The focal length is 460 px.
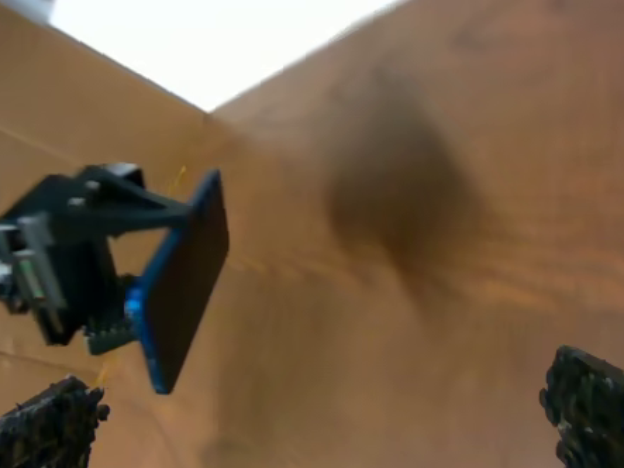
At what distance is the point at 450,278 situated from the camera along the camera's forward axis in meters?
0.34

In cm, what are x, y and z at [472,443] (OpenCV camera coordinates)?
(9.7, 12.7, 27.8)

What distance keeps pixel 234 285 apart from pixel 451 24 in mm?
396

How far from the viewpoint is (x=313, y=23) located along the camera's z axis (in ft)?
2.06

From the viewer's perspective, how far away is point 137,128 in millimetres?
949

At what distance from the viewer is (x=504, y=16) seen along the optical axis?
394 millimetres

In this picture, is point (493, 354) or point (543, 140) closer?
point (493, 354)

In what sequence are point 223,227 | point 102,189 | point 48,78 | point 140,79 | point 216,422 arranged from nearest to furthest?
1. point 102,189
2. point 223,227
3. point 216,422
4. point 48,78
5. point 140,79

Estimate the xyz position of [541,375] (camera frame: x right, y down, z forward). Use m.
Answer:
(0.131, 0.081, 0.262)

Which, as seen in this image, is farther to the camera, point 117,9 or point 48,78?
point 48,78

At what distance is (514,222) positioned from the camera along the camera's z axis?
0.31 meters

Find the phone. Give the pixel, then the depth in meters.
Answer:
[186, 300], 0.277 meters

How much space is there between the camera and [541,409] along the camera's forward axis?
256 millimetres

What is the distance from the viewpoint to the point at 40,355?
0.86 meters

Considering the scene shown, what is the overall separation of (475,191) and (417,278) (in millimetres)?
80

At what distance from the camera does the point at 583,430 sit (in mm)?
83

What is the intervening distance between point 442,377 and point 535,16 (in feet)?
0.95

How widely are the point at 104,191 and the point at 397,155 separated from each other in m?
0.27
